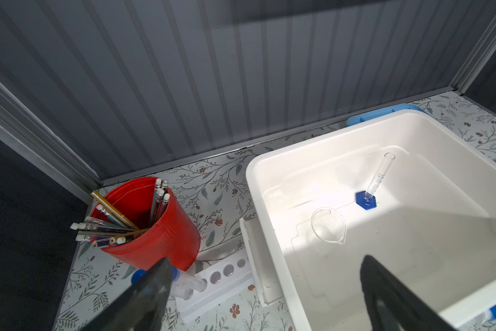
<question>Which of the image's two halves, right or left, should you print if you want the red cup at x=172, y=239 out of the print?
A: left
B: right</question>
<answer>B</answer>
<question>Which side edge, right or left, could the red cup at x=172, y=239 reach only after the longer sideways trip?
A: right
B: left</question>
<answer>A</answer>
